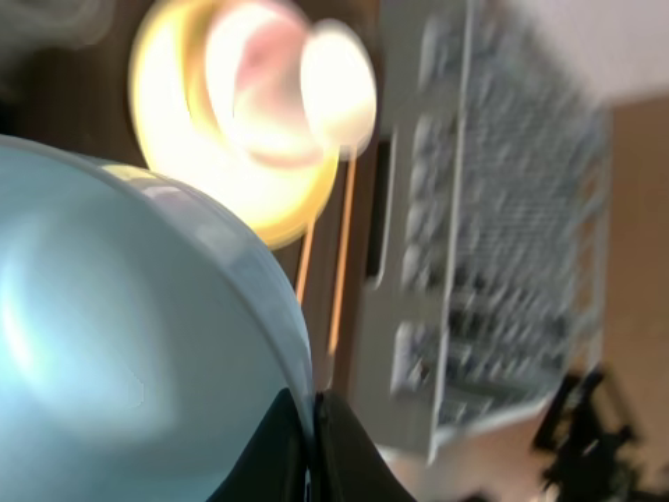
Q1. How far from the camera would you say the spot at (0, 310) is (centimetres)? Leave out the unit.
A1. 12.2

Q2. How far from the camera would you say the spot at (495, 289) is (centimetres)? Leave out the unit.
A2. 62.5

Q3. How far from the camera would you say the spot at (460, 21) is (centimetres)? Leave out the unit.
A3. 41.5

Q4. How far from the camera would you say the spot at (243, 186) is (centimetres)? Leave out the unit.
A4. 34.6

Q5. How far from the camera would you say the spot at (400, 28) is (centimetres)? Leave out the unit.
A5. 45.5

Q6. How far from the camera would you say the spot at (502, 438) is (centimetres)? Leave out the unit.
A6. 71.2

